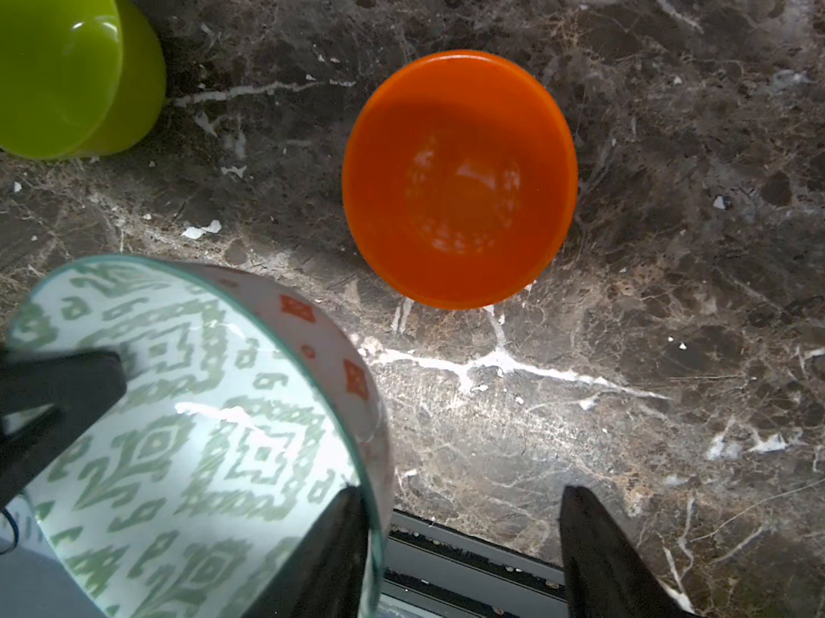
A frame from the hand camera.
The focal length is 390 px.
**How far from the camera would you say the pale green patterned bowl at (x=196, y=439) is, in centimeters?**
It's 14.3 centimeters away.

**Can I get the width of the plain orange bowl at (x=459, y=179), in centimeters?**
It measures about 11.1 centimeters.

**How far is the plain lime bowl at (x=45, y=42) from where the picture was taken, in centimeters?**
24.9 centimeters, roughly.

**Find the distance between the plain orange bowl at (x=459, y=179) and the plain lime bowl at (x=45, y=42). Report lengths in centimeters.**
It comes to 28.0 centimeters.

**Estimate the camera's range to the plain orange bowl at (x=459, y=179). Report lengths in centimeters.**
The depth is 22.3 centimeters.

